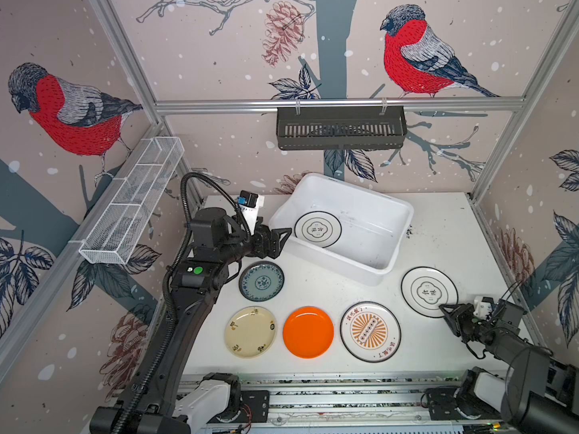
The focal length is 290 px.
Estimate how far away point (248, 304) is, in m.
0.928
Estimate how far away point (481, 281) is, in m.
0.972
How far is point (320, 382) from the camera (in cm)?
80.8
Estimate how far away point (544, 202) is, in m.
0.871
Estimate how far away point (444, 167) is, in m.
1.169
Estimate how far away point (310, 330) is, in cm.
86.0
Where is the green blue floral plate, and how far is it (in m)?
(261, 281), 0.985 m
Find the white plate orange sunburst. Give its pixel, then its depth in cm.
(370, 332), 87.0 cm
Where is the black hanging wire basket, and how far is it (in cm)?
(379, 127), 95.6 cm
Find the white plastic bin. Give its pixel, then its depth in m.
(359, 234), 1.116 m
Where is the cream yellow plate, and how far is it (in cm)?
(250, 331), 88.2 cm
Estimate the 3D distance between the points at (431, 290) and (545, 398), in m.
0.529
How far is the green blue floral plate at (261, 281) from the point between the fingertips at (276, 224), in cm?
32.6
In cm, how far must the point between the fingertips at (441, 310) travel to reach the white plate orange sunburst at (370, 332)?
23.7
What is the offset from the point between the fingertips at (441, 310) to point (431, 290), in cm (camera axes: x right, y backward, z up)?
-1.3, -5.2, 5.1
